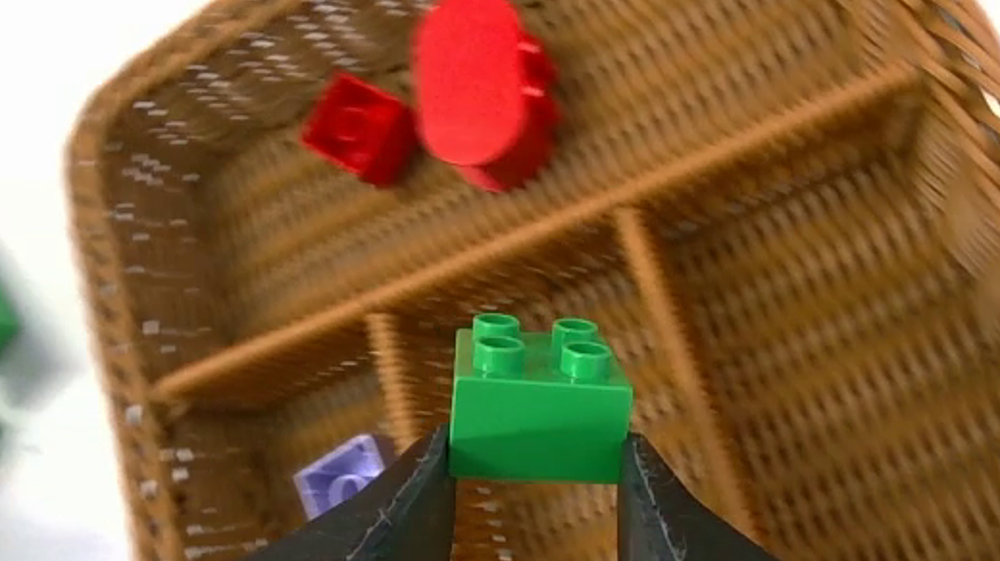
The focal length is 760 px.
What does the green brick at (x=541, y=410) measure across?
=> Around 3.1 cm, I'd say.
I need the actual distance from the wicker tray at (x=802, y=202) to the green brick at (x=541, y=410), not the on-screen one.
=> Roughly 15.9 cm in a straight line.
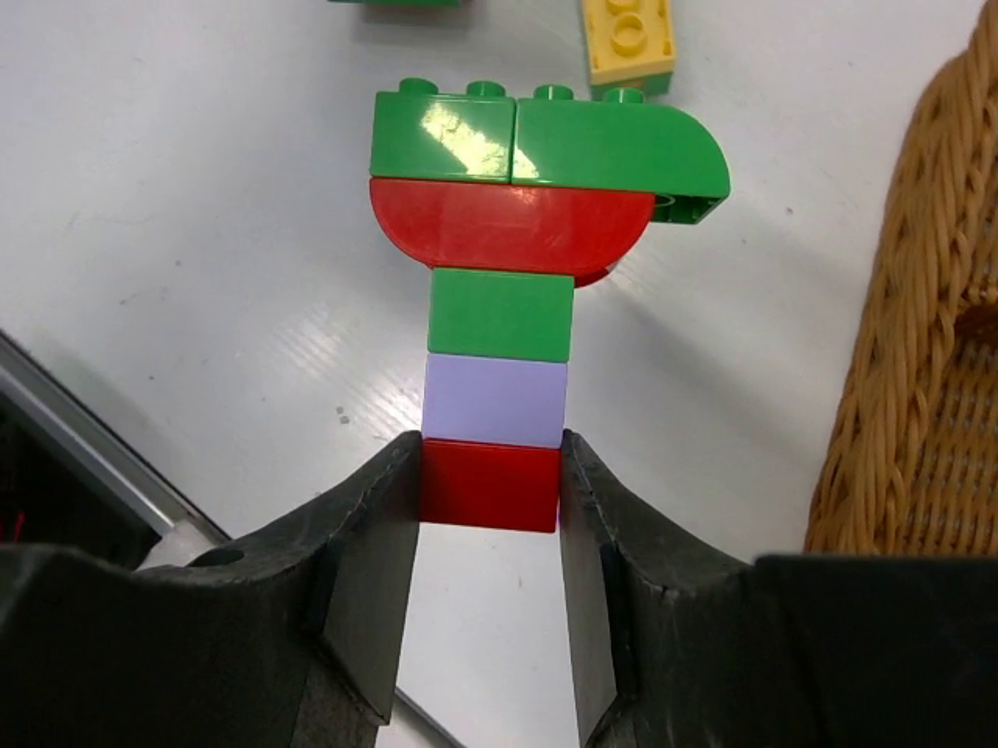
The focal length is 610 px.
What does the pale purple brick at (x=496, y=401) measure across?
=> Around 1.9 cm, I'd say.
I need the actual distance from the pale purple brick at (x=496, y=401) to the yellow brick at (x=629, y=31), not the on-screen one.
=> Roughly 17.6 cm in a straight line.
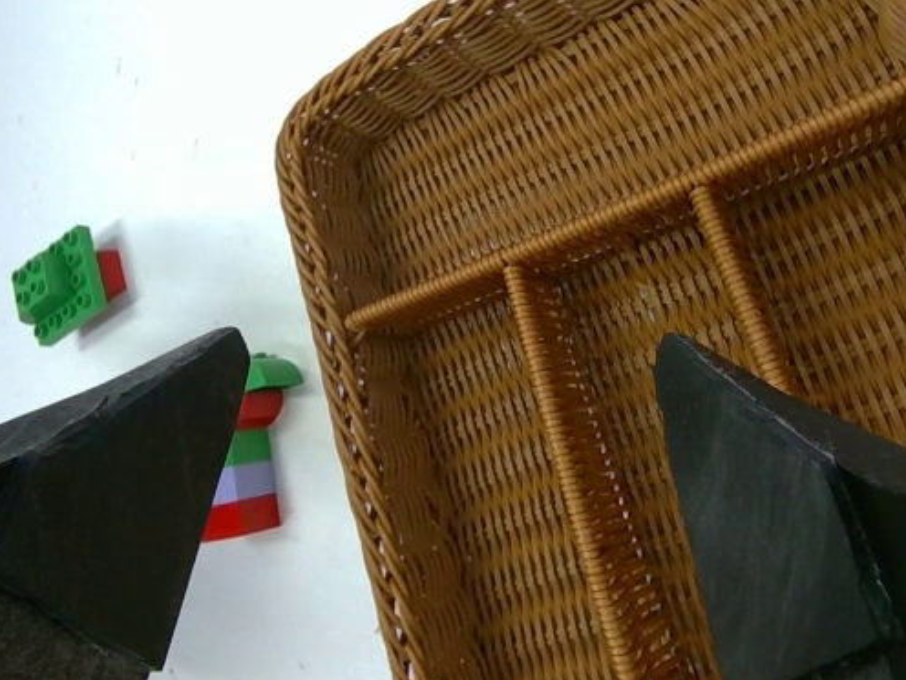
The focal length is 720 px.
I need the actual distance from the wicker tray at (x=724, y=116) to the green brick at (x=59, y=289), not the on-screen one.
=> Roughly 42.9 cm in a straight line.
